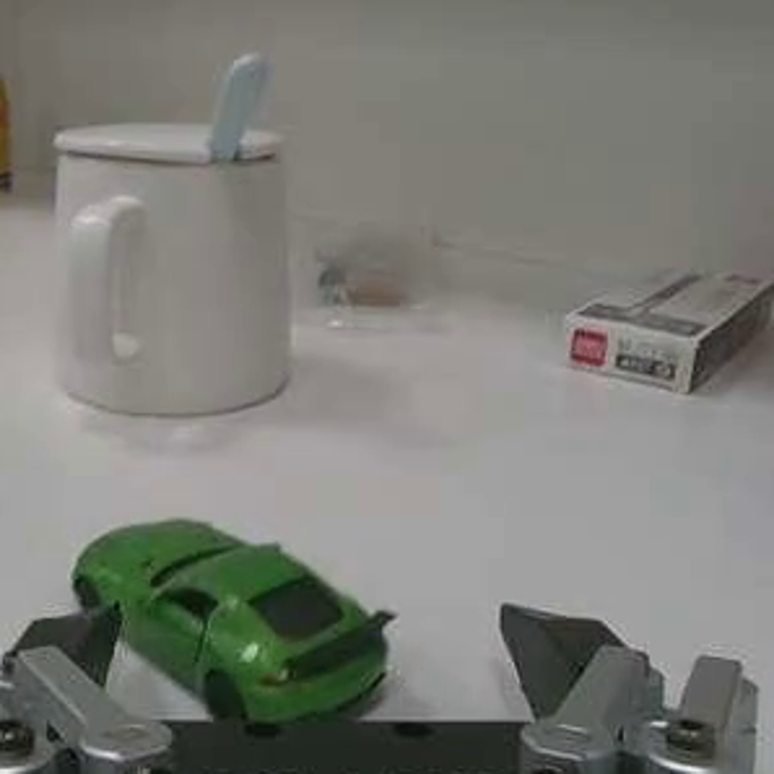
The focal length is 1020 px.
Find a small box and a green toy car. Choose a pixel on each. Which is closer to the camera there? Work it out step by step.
Small box: pixel (671, 328), depth ≈ 42.2 cm
Green toy car: pixel (232, 614), depth ≈ 20.3 cm
Comparison: 20.3 < 42.2
Answer: green toy car
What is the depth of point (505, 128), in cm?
63.1
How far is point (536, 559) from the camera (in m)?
0.28
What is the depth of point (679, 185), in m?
0.57
